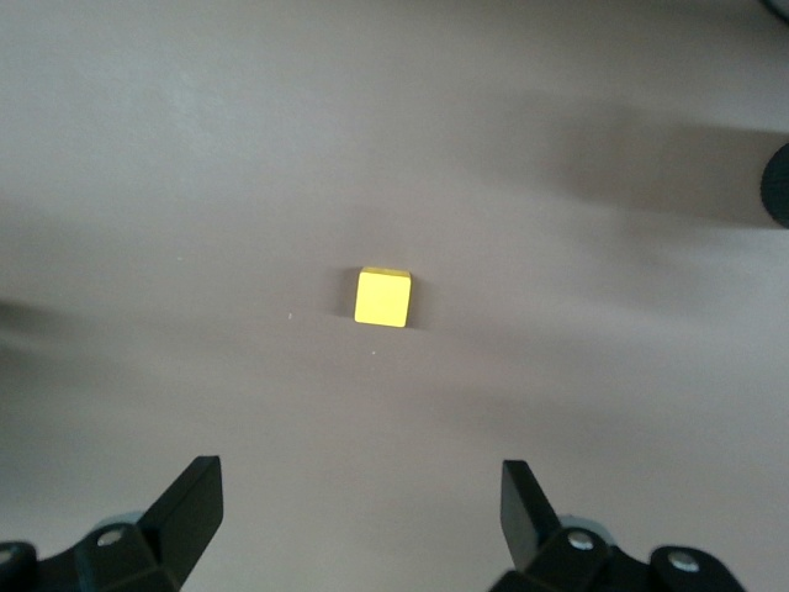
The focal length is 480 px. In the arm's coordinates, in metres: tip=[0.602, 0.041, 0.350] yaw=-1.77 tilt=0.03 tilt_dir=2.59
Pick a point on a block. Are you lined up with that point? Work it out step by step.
Block: at (384, 299)
Where the gripper would land: (386, 314)
Error right in the image ~ -0.003 m
Error up in the image ~ 0.016 m
Image right, in the arm's axes = (cos(yaw), sin(yaw)) = (cos(-1.77), sin(-1.77)) = (-0.198, -0.980)
Image up, in the arm's axes = (-sin(yaw), cos(yaw)) = (0.980, -0.198)
Move = error right * image right + error up * image up = -0.003 * (-0.198, -0.980) + 0.016 * (0.980, -0.198) = (0.016, 0.000) m
Goal = tip + move = (0.602, 0.041) + (0.016, 0.000) = (0.618, 0.041) m
Distance to move = sqrt(0.016**2 + 0.000**2) = 0.016 m
Lined up (within 0.02 m)? 0.016 < 0.02, so yes
